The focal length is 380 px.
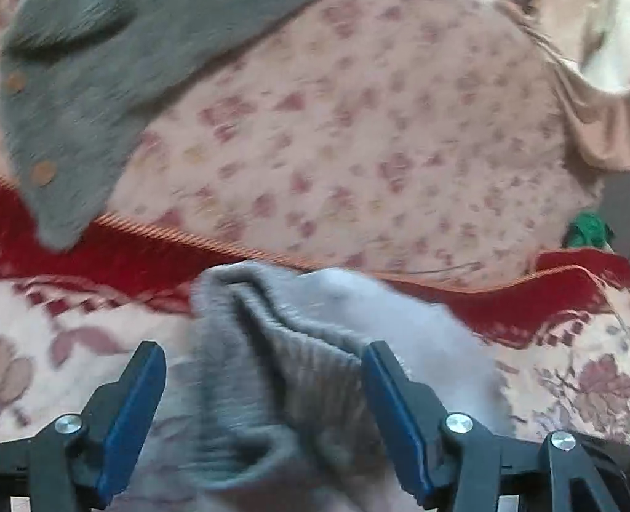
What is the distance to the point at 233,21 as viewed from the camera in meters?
0.379

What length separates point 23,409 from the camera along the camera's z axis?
21.2cm

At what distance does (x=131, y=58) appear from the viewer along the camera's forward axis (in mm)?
336

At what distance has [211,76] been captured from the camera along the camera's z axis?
0.425m

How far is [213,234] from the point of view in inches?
17.67

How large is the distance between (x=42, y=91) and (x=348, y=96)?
15.67 inches

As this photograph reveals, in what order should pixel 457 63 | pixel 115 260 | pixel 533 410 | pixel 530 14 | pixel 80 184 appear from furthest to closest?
pixel 530 14, pixel 457 63, pixel 533 410, pixel 115 260, pixel 80 184

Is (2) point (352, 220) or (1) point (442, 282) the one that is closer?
(2) point (352, 220)

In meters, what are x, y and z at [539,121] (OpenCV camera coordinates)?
(0.476, -0.270, 0.651)

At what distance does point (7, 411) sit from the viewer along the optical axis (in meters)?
0.202

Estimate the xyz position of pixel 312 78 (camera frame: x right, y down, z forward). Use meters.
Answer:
(0.002, -0.237, 0.467)

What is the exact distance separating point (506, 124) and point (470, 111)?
0.105 meters

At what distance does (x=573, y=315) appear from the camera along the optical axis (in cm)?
60.6

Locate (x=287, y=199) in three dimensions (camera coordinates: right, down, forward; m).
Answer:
(-0.035, -0.073, 0.481)

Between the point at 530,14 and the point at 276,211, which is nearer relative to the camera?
the point at 276,211

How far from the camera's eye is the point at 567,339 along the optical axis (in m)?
0.585

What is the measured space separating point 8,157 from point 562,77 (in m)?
0.963

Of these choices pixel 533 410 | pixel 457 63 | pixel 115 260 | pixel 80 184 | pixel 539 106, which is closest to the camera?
pixel 80 184

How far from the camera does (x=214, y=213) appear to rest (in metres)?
0.445

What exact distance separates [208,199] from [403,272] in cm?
31.4

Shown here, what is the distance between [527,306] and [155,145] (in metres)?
0.694

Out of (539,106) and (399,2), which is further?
(539,106)

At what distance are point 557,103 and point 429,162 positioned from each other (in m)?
0.399
